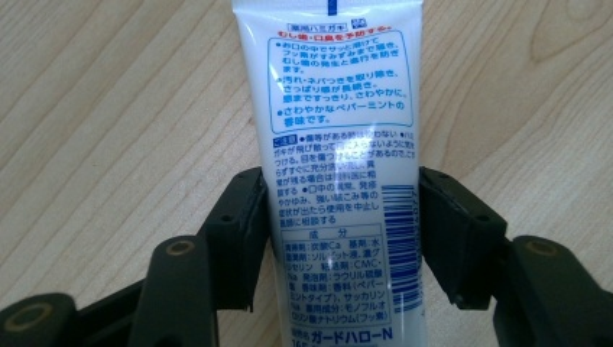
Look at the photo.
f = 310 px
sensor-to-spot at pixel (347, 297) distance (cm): 8
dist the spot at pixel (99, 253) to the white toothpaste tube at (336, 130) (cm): 9
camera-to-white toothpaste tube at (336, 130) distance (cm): 8
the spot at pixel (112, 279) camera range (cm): 11
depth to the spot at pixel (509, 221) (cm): 11
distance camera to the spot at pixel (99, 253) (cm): 11
